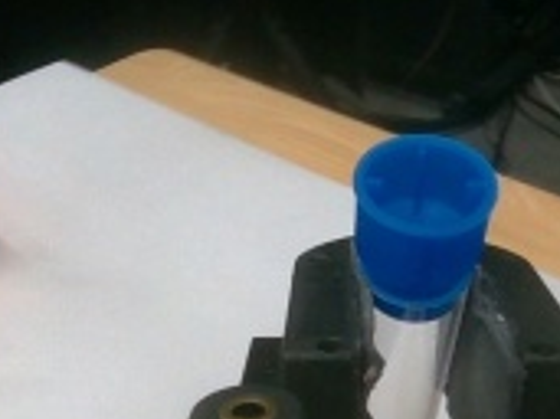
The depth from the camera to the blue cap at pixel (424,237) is 6.6 centimeters.
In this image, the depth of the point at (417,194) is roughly 7.2 centimeters.
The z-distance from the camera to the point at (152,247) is 41.1 centimeters.
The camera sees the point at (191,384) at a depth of 32.5 centimeters.
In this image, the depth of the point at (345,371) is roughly 7.2 centimeters.
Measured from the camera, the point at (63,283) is 39.2 centimeters away.
